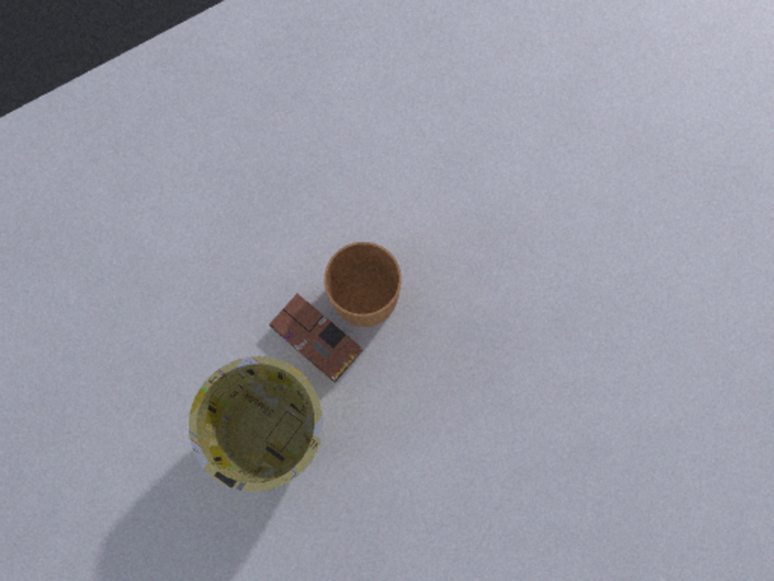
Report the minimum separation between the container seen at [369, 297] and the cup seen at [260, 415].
Roughly 1.9 in
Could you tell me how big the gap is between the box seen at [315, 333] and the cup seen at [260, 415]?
Roughly 0.8 in
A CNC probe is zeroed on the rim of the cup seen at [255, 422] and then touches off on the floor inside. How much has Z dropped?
Roughly 2.4 in
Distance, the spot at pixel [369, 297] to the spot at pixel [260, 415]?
Roughly 4.0 in
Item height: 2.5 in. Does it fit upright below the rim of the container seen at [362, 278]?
Nope
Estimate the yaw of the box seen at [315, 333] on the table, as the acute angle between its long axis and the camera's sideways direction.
Roughly 41°
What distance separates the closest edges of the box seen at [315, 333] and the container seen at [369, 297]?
Roughly 0.3 in
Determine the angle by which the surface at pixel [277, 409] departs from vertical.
Roughly 90°
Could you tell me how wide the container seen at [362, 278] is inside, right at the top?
Roughly 1.7 in
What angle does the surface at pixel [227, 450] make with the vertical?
Roughly 15°
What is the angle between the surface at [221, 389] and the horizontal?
Roughly 83°
